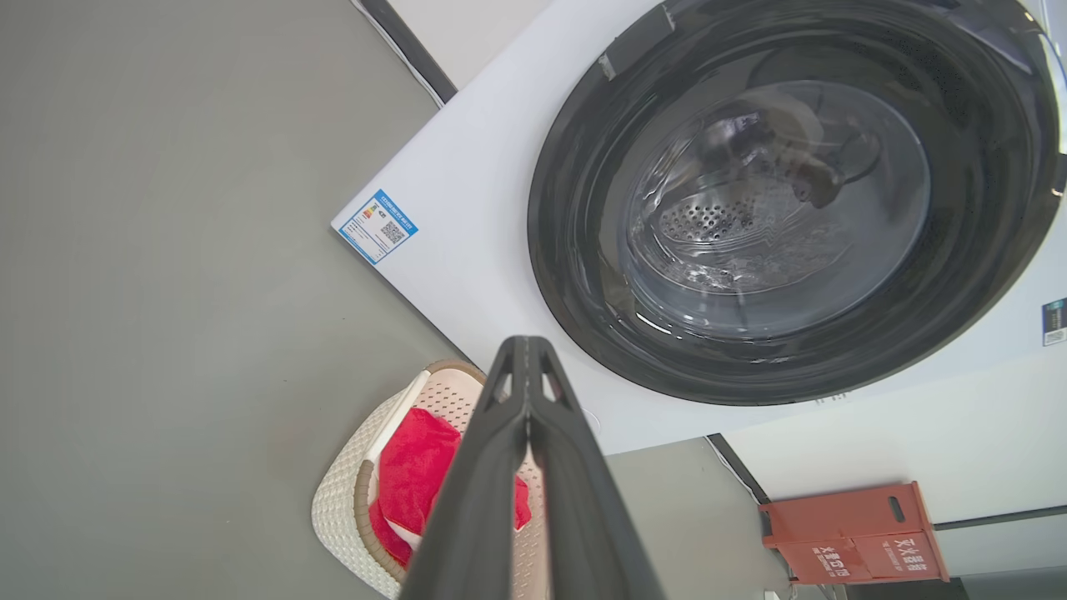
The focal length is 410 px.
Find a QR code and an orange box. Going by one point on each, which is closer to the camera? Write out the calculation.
QR code: at (390, 230), depth ≈ 51.9 cm
Orange box: at (854, 538), depth ≈ 113.8 cm
Depths: 51.9 < 113.8
Closer to the camera: QR code
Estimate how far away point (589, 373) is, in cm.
58.1
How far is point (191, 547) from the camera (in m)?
0.336
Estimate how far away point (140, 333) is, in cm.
37.1
